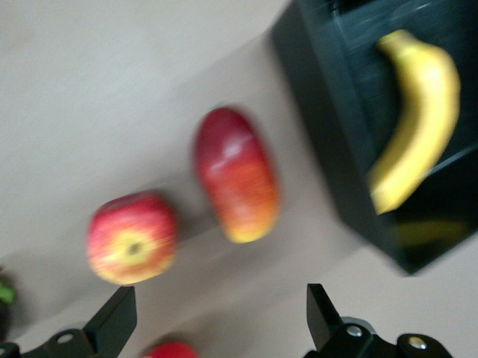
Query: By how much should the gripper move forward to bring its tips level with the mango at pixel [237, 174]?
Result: Roughly 6.8 centimeters.
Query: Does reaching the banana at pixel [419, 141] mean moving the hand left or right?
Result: I'd say right.
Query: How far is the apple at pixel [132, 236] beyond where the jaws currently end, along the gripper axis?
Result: 4.6 centimeters.
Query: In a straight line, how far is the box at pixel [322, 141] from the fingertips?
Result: Something like 16.1 centimeters.
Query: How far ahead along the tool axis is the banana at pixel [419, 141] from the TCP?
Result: 13.7 centimeters in the pointing direction.
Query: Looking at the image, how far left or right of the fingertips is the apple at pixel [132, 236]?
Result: Roughly 6.8 centimeters to the left.
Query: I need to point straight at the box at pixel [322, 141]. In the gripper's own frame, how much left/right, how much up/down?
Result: Go 8.3 centimeters to the right and 9.0 centimeters up.
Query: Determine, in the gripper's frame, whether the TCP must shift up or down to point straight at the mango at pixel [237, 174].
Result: The gripper should go up.
